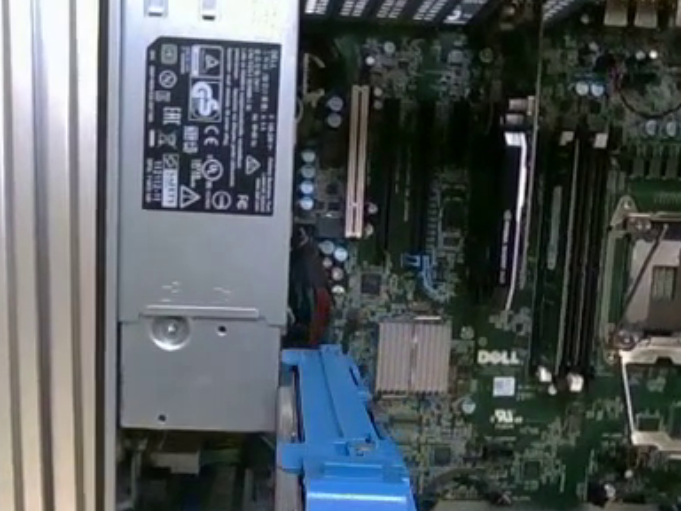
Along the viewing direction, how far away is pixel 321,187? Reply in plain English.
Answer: Estimated at 42 cm.
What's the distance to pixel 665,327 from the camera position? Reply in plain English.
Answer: That's 45 cm.
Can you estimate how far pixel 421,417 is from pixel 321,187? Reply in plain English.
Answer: I get 15 cm.
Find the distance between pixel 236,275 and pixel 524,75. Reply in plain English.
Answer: It's about 19 cm.
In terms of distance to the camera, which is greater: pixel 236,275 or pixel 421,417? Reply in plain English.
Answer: pixel 421,417
